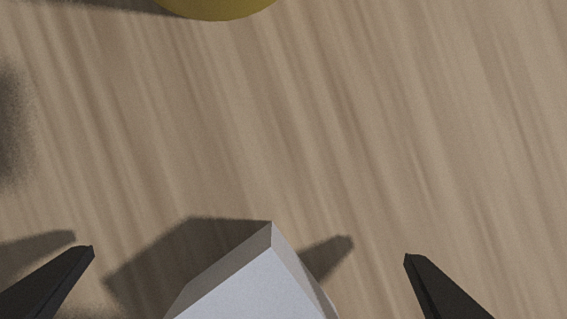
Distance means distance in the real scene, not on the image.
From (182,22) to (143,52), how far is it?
17 millimetres

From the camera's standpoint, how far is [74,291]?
0.442 ft

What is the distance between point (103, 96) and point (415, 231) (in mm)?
122

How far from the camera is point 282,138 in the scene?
136 millimetres

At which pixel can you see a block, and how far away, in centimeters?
(255, 284), 9.8 centimeters

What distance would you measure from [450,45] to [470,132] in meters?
0.03

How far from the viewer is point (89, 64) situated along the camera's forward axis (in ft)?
0.44

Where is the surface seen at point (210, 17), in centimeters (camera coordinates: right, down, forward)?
(-2.5, -4.9, 13.0)

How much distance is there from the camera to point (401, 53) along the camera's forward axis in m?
0.14

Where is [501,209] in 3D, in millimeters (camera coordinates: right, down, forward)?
(80, 18, 138)

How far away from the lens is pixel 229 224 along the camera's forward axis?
0.14 m

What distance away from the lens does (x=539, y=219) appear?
13.8 cm

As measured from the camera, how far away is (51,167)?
0.13m

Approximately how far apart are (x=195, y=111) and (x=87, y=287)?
7.4 centimetres

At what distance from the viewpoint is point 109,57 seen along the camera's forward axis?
0.439ft
